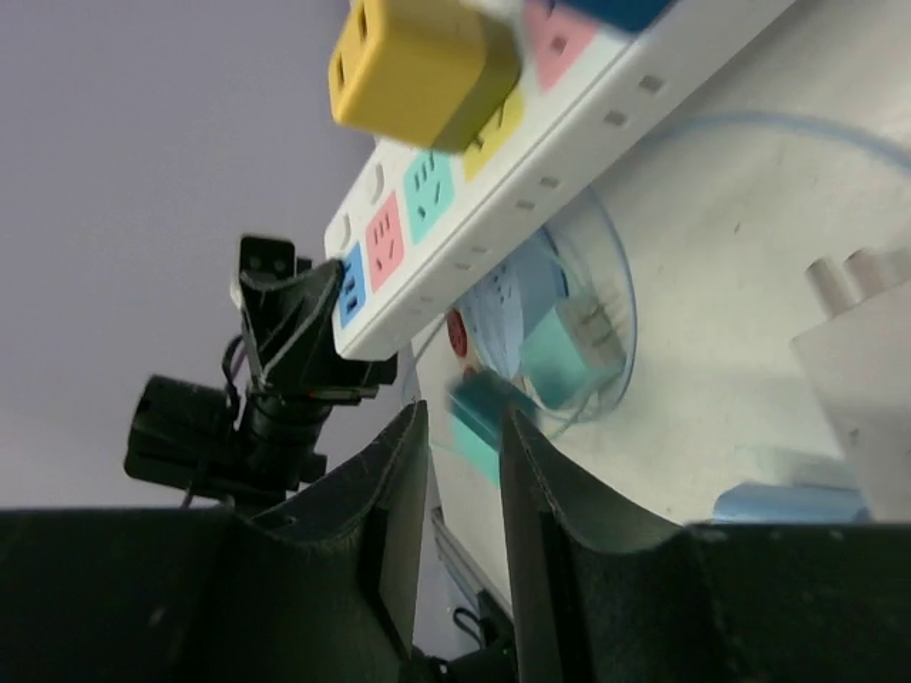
Does `assert z(the yellow USB plug at (422, 70)) >= z(the teal plug at (574, 355))` pass, with z the distance along the camera's optical axis?
No
If a reach ended at the teal plug at (574, 355) instead of the yellow USB plug at (422, 70), which way must the arm go to fix it, left or right?
Left
Would moving the gripper leftward in the image take it from the yellow USB plug at (422, 70) toward the teal plug at (574, 355)?
No
